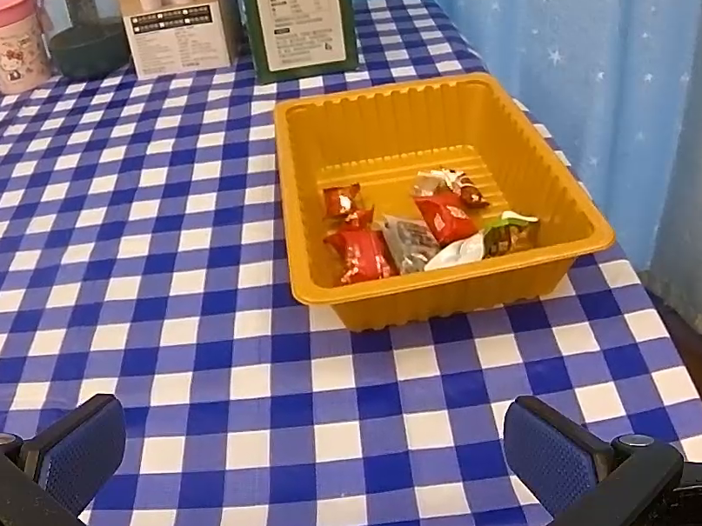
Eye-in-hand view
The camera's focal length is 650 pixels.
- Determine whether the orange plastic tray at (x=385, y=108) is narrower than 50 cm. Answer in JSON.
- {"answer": true}
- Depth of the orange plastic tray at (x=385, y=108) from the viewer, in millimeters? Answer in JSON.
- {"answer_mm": 604}
